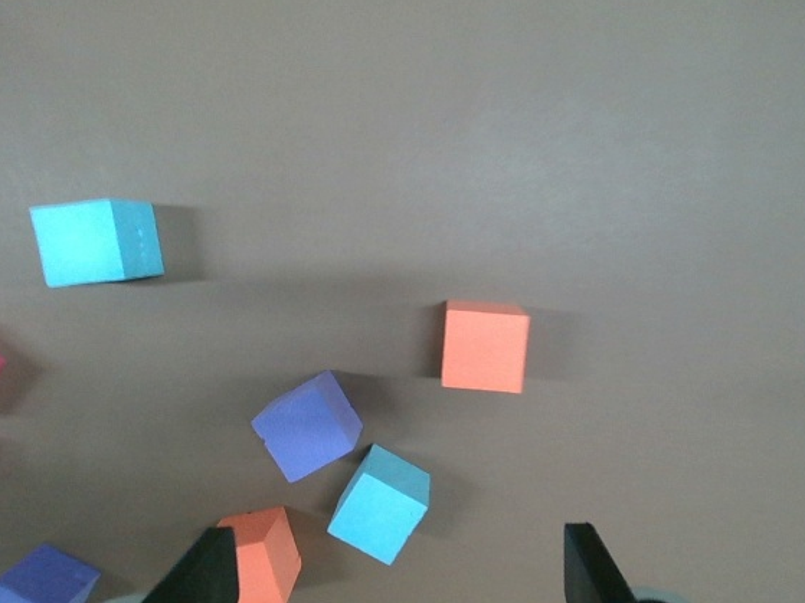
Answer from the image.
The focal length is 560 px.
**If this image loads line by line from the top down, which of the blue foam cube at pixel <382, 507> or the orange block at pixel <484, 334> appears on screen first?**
the orange block

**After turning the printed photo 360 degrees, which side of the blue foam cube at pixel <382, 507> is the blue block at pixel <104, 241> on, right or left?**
left

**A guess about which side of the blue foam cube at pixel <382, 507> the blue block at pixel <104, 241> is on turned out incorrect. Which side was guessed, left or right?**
right

